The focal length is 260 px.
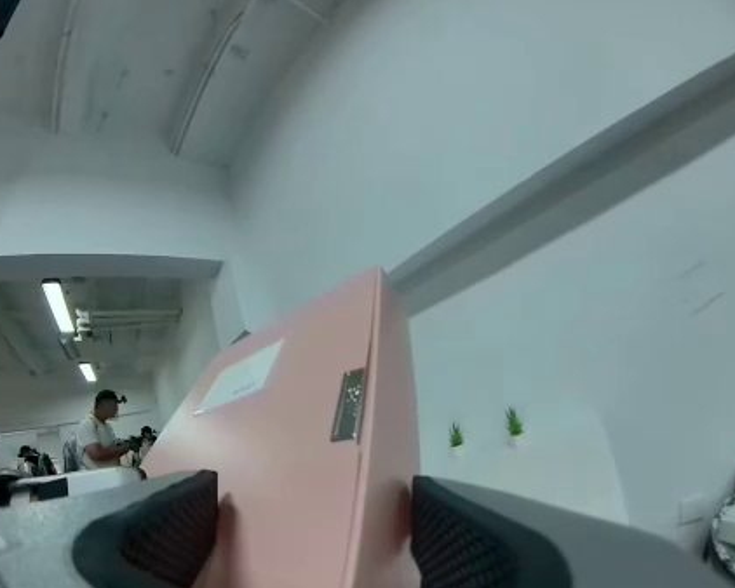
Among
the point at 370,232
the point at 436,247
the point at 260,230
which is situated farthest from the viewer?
the point at 260,230

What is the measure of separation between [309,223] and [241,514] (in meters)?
1.357

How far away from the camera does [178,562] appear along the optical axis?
38 mm

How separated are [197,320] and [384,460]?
3090 millimetres

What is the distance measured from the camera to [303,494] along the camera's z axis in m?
0.067

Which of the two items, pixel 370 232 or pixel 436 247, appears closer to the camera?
pixel 436 247

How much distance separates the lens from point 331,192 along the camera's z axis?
1.234 m

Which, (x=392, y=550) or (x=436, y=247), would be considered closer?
(x=392, y=550)

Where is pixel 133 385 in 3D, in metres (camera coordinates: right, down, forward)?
(-5.231, 1.894, 4.203)

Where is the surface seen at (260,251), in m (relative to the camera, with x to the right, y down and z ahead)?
(-0.668, -0.290, 1.597)

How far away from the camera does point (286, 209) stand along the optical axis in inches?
57.11

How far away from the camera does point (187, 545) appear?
1.74 inches

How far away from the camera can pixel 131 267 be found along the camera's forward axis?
1.166 metres

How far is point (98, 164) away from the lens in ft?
3.714

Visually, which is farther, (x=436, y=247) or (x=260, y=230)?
(x=260, y=230)

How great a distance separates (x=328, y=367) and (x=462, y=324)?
3.161 feet

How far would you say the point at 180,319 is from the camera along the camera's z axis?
9.806ft

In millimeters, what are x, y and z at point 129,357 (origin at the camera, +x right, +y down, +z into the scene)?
(-4562, 1068, 3697)

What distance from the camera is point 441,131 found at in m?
0.914

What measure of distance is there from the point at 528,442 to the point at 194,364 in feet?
10.455

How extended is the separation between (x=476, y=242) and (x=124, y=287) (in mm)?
3732

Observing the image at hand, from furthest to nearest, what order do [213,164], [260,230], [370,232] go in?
[213,164] → [260,230] → [370,232]

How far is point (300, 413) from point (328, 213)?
1230 millimetres
